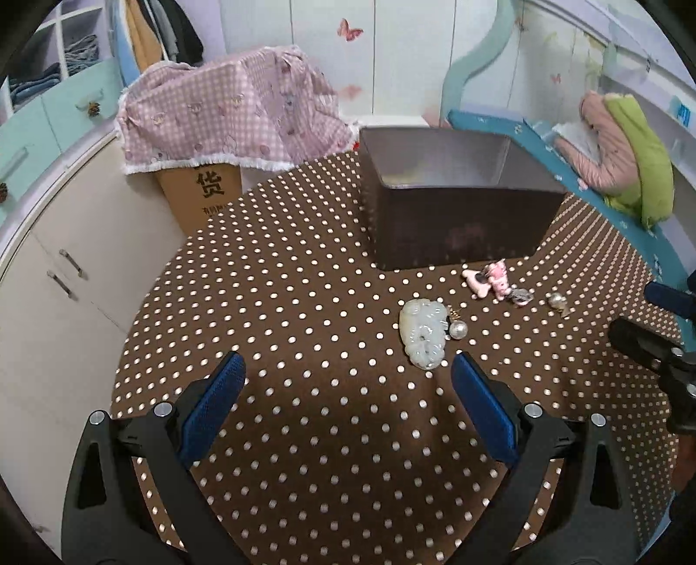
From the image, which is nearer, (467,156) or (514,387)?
(514,387)

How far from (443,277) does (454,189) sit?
0.067 meters

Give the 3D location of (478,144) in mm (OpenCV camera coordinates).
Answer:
(116, -122, 196)

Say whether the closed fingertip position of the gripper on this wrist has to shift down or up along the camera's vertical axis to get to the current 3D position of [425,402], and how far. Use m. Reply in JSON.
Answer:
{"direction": "down", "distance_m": 0.031}

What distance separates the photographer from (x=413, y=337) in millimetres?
145

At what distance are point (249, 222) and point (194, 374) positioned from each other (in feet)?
0.454

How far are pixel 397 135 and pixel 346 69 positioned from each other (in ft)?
4.125

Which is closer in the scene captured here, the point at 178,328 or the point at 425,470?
the point at 425,470

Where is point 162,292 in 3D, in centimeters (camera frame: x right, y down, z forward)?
(-15.0, 0.9, 17.9)

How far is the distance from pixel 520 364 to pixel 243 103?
0.759 m

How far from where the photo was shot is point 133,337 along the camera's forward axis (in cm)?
15.3

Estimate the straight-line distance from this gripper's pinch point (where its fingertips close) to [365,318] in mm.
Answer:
35

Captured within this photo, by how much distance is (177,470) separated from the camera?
41 mm

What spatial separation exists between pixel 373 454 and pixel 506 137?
0.267 m

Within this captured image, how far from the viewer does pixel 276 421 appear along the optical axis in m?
0.124

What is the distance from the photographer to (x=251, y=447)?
0.115m

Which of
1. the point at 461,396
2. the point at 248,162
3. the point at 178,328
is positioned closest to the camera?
the point at 461,396

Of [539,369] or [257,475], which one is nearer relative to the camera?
[257,475]

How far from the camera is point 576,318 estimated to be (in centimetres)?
14.8

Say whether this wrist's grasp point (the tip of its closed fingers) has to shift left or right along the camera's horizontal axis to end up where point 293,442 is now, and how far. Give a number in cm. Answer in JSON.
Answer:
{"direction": "left", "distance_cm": 2.8}

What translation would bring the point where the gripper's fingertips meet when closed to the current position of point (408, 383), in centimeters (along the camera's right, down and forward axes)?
(3.3, 2.1, 0.5)

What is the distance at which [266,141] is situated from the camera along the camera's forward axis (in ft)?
2.010

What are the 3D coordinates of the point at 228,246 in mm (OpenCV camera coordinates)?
(-100, -28, 206)

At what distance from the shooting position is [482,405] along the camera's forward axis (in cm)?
7.9

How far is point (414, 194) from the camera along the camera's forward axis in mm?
135

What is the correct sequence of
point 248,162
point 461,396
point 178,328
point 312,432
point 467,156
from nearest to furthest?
point 461,396
point 312,432
point 178,328
point 467,156
point 248,162

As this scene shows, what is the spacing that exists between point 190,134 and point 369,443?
0.877m
